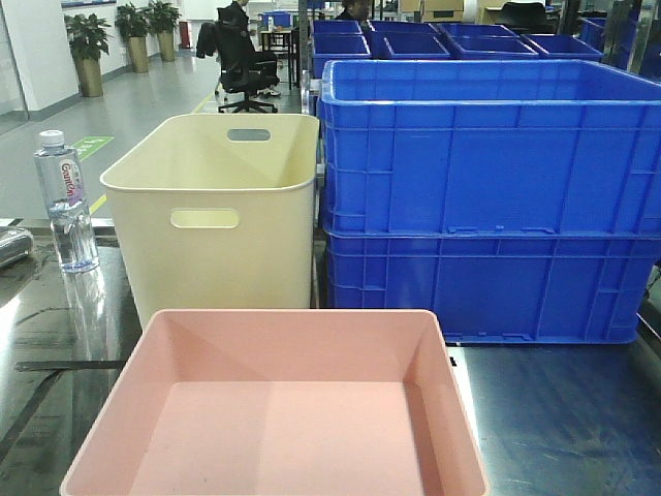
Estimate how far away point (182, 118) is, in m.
0.88
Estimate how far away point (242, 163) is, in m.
0.92
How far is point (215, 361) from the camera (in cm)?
60.9
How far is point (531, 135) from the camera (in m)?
0.57
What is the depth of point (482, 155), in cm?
57.8
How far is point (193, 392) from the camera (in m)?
0.61
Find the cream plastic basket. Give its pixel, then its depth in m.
(207, 215), 0.948 m
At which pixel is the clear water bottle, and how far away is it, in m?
(59, 167), 0.801 m
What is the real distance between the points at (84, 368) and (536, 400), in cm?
56.1
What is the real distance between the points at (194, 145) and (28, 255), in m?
0.35
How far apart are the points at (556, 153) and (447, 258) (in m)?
0.17
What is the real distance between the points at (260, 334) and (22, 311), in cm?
41.5
